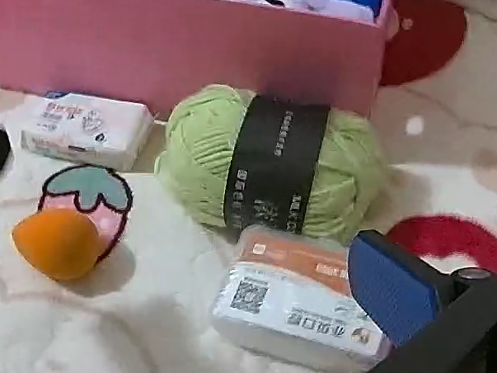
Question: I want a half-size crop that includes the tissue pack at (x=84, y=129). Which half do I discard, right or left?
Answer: Right.

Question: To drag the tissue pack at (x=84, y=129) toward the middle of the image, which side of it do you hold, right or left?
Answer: Right.

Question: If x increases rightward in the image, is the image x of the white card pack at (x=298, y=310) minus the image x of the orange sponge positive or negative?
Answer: Positive.

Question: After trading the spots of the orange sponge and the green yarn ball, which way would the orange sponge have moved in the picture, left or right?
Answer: Right.

